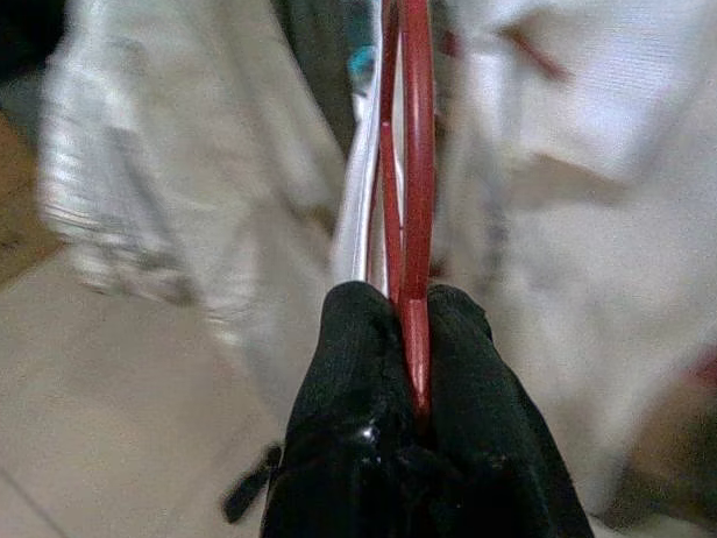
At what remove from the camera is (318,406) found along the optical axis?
6.2 centimetres

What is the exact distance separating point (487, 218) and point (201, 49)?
0.633ft

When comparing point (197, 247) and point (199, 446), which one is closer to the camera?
point (197, 247)

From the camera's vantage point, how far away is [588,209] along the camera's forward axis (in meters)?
0.201

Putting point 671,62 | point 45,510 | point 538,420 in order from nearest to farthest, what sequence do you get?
point 538,420 → point 671,62 → point 45,510

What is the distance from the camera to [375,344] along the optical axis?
71mm

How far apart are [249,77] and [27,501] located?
0.914 metres

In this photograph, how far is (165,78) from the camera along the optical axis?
257 millimetres

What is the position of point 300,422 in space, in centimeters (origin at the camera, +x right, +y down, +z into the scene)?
(-0.8, 2.0, 6.3)

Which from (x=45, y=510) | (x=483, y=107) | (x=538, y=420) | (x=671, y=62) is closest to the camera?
(x=538, y=420)

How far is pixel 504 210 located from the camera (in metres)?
0.258

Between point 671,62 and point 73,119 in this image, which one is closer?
point 671,62

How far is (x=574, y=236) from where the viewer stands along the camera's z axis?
8.46 inches

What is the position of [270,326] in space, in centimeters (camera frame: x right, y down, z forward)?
(-5.7, 3.7, 30.9)

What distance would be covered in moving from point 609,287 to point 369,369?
174mm

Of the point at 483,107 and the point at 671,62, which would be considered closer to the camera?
the point at 671,62

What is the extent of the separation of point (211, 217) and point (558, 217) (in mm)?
182

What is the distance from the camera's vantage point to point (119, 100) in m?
0.249

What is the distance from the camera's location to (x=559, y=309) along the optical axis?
23.9cm

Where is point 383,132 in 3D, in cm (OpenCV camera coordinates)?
(0.7, -4.2, 14.3)

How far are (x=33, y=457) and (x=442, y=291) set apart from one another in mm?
1093

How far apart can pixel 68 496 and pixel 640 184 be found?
1009 mm

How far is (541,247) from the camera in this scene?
0.788ft
